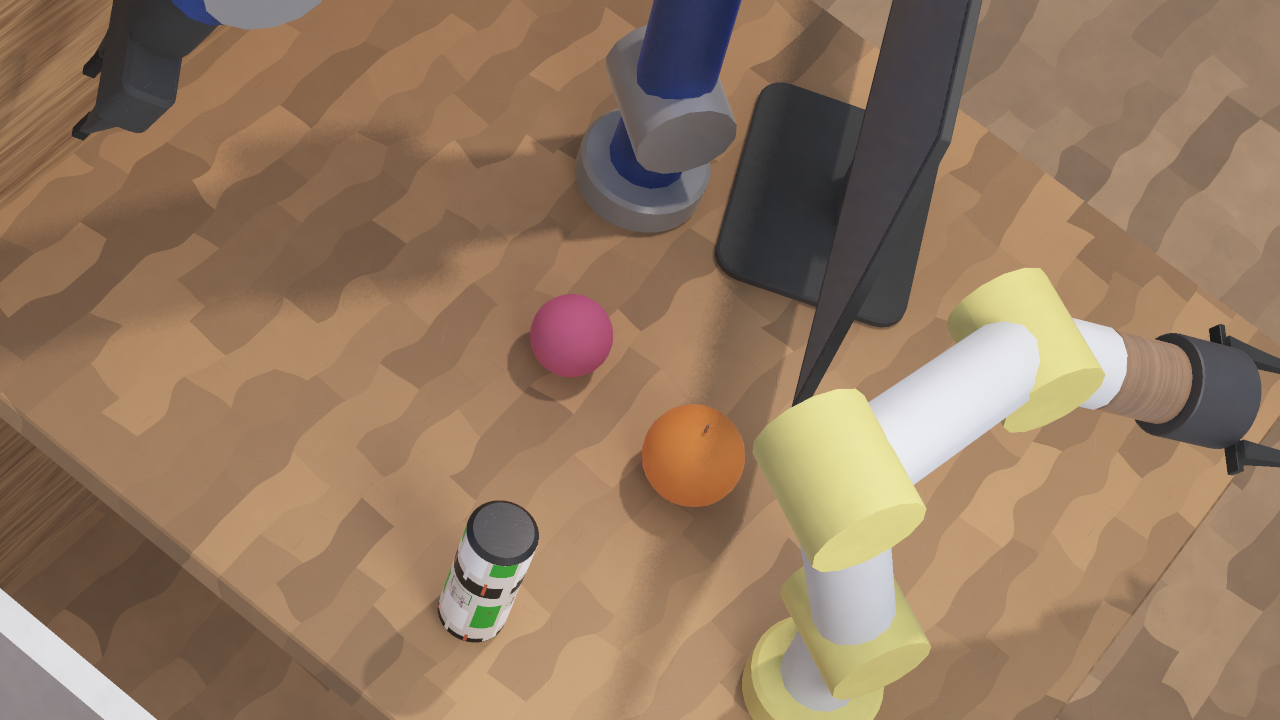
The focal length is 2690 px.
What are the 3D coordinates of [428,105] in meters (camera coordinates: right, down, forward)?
(-0.180, -0.216, 2.286)

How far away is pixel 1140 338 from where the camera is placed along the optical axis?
1.940 m

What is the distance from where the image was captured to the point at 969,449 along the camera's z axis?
222.6 cm

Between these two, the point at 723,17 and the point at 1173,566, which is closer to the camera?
the point at 723,17

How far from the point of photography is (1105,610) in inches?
85.54

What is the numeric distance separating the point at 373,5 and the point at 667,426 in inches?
19.64

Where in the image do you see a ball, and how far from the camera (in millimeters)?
(571,335), 2121 millimeters

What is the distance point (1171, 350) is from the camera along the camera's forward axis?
1.951 m

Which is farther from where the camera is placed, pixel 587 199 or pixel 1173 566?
pixel 1173 566

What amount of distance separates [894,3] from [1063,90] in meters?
1.181

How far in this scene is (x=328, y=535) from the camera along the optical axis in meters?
2.048

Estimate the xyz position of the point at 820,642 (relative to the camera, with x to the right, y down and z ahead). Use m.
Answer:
(0.130, 0.203, 1.938)

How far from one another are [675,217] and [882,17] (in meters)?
1.251

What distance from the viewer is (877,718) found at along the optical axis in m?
2.073

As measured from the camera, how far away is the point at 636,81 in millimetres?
2167

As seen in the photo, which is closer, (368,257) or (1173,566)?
(368,257)

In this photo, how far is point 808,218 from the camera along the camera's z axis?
2302 mm

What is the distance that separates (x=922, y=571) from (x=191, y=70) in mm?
734
